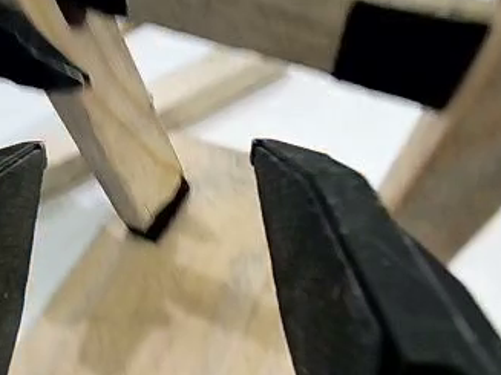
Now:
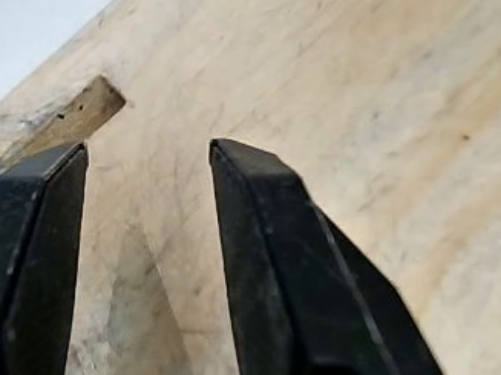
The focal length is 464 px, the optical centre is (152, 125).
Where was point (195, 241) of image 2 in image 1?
out of view
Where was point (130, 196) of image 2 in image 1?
out of view
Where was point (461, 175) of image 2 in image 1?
out of view
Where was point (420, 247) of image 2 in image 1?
out of view
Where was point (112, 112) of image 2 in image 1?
out of view
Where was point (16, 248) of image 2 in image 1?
on the gripper
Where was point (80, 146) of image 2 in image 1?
on the gripper
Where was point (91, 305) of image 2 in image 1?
out of view
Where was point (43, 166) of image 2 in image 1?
on the gripper
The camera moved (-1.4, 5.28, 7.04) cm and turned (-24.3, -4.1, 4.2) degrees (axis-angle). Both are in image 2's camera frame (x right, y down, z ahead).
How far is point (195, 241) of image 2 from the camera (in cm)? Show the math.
In image 1: out of view, so can't triangulate
Depth: about 11.3 cm
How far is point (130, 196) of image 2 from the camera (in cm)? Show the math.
In image 1: out of view, so can't triangulate
Depth: about 12.3 cm
